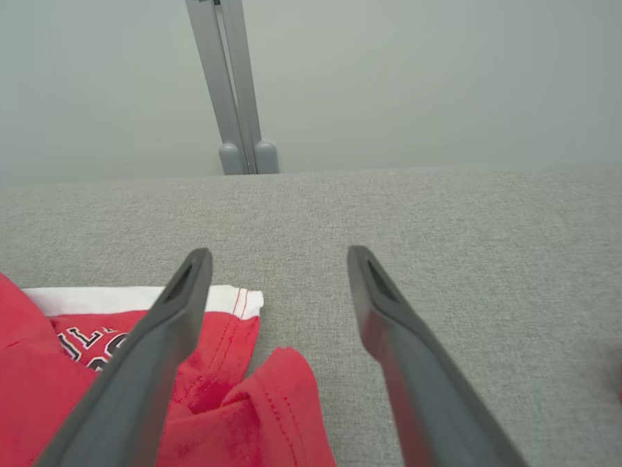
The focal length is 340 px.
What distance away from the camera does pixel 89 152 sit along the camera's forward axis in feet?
2.05

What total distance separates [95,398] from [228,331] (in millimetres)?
130

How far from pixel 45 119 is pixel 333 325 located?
0.68 metres

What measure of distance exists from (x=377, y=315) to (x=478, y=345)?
0.497 feet

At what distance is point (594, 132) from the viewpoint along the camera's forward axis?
600 millimetres

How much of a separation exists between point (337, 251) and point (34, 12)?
586 millimetres

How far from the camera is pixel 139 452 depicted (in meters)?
0.06

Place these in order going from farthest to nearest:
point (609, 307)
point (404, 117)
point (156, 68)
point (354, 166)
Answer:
point (354, 166) → point (404, 117) → point (156, 68) → point (609, 307)

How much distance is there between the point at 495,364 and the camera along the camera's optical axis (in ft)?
0.66

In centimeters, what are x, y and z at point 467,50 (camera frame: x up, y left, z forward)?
(26.0, -22.1, 50.6)

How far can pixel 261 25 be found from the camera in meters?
0.48

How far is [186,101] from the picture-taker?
0.55 metres

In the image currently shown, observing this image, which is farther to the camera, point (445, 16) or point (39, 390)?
point (445, 16)

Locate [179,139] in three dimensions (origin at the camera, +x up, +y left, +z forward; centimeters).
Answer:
(17.6, 24.5, 60.6)

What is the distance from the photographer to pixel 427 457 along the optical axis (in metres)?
0.06

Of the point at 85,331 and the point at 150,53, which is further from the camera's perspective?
the point at 150,53

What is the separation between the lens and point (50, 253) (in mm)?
259

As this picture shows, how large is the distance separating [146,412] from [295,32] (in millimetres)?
533

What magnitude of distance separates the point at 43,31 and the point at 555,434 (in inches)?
28.77

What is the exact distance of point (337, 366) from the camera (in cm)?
19.6

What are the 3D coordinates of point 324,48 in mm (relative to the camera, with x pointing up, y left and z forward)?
(272, -19, 501)

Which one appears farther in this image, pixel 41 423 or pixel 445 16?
pixel 445 16

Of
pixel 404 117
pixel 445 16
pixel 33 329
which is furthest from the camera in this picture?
pixel 404 117
